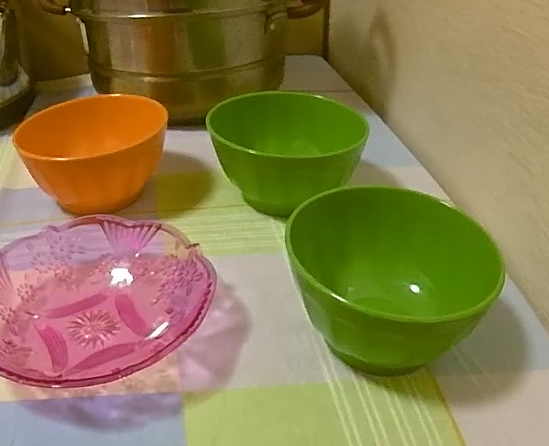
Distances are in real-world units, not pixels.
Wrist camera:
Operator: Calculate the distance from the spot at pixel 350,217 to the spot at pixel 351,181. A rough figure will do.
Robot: Roughly 7 inches.
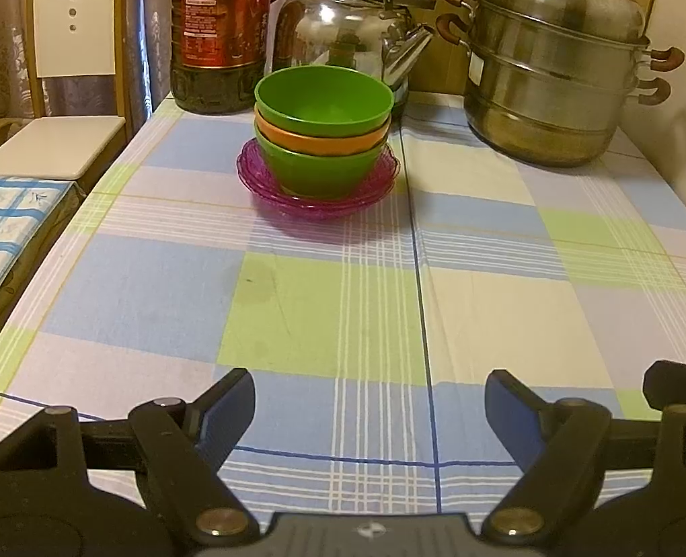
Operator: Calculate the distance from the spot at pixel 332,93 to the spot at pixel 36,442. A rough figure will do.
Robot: Roughly 22 inches.
